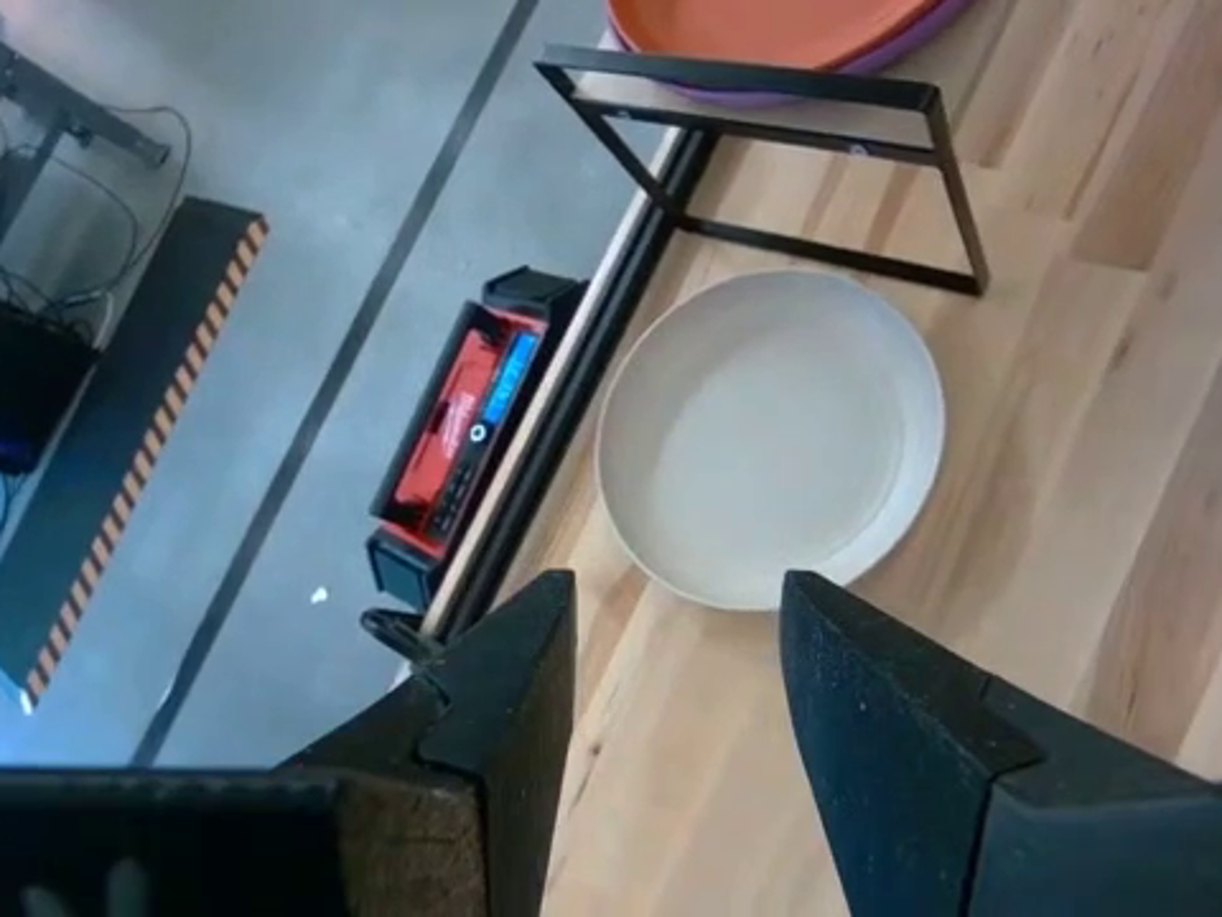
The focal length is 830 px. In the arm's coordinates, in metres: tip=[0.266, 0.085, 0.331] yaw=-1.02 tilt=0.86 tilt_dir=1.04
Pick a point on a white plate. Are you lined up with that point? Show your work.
White plate: pixel (770, 429)
Spot straight below the gripper: (983, 741)
Error right in the image ≈ -0.089 m
Error up in the image ≈ 0.178 m
Image right, in the arm's axes = (cos(yaw), sin(yaw)) = (cos(-1.02), sin(-1.02)) = (0.523, -0.852)
Image up, in the arm's axes = (-sin(yaw), cos(yaw)) = (0.852, 0.523)
Move = error right × image right + error up × image up = -0.089 × (0.523, -0.852) + 0.178 × (0.852, 0.523) = (0.105, 0.169) m
New position = tip + move = (0.266, 0.085) + (0.105, 0.169) = (0.371, 0.254) m
Distance to move = √(0.105² + 0.169²) = 0.199 m
Lined up (within 0.02 m)? 0.199 ≥ 0.02, so no
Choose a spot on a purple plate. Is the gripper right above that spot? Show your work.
Purple plate: pixel (894, 49)
Spot straight below the gripper: (983, 741)
Error right in the image ≈ 0.025 m (measured parallel to the ground, though from here the point appears left of the landing spot)
Error up in the image ≈ 0.279 m
Image right, in the arm's axes = (cos(yaw), sin(yaw)) = (cos(-1.02), sin(-1.02)) = (0.523, -0.852)
Image up, in the arm's axes = (-sin(yaw), cos(yaw)) = (0.852, 0.523)
Move = error right × image right + error up × image up = 0.025 × (0.523, -0.852) + 0.279 × (0.852, 0.523) = (0.251, 0.125) m
New position = tip + move = (0.266, 0.085) + (0.251, 0.125) = (0.517, 0.210) m
Distance to move = √(0.251² + 0.125²) = 0.280 m
Lined up (within 0.02 m)? 0.280 ≥ 0.02, so no
